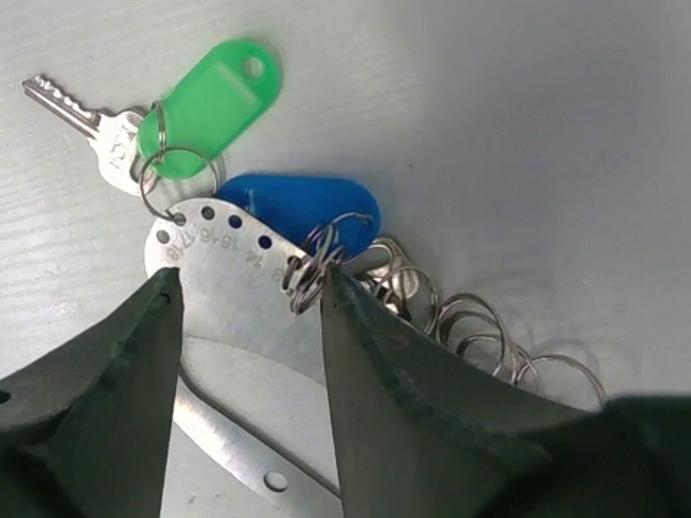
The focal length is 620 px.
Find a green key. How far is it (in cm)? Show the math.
Location: (227, 90)
Edge pixels: (182, 80), (237, 135)
Apparent size = √((237 − 182)² + (135 − 80)²) = 78 px
Physical size ≈ 2.2 cm
Depth = focal length × physical size ÷ apparent size = 620 × 2.2 ÷ 78 = 17.5 cm
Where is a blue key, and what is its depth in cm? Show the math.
Location: (295, 202)
Edge pixels: (219, 190), (380, 223)
Apparent size = √((380 − 219)² + (223 − 190)²) = 164 px
Physical size ≈ 4.7 cm
Depth = focal length × physical size ÷ apparent size = 620 × 4.7 ÷ 164 = 17.8 cm
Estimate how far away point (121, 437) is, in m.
0.08
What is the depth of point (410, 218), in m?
0.17
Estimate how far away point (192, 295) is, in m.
0.19
